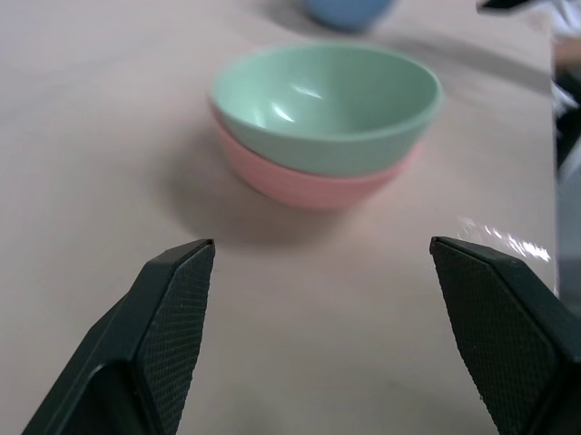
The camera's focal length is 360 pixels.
**Is the pink bowl at (304, 179) nearer than 40 cm to the camera or not? Yes or no?**
Yes

**I'd like to know the distance between point (439, 228) and point (324, 106).**
12.3 cm

